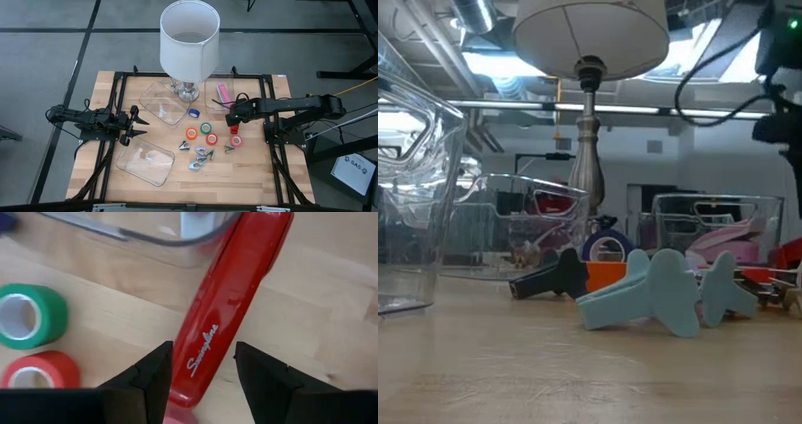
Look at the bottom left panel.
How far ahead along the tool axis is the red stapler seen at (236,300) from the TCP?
About 1.1 in.
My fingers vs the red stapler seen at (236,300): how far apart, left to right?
0.8 in to the right.
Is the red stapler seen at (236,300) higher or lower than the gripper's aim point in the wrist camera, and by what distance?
0.9 in up.
